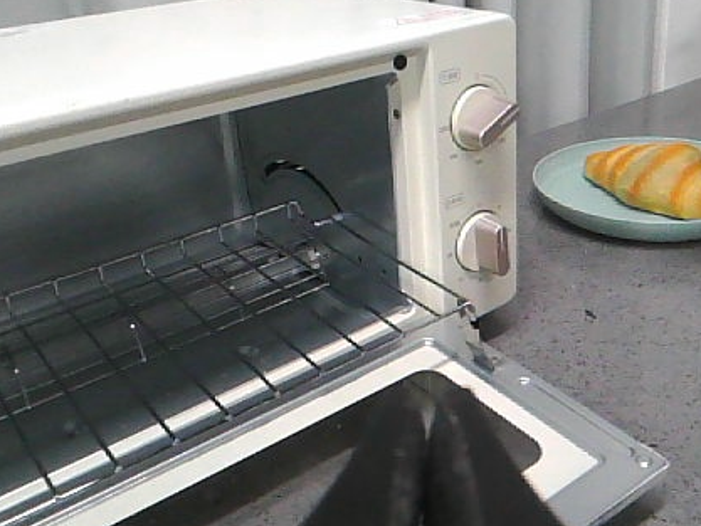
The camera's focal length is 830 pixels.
Input: How far back is pixel (569, 116) relative to pixel (288, 180), as seen by the camera (inches)? Just the number.
Output: 13.6
Input: What is the true 3D distance from pixel (32, 479) to pixel (580, 296) (inches)? Just the number.
Output: 13.7
Input: Report the depth difference of pixel (696, 340) with respect to pixel (32, 479). Measure in inches. Just the number.
Output: 4.6
Input: how far is it pixel (288, 180) to pixel (510, 469)
Measure in inches. Just the number.
Output: 17.7
Input: Judging from the image, how far is pixel (696, 340) from pixel (89, 291) (inches)? Just the number.
Output: 14.7
Input: what depth is pixel (510, 469) at
Measure in inches. Just the number.
Output: 3.5
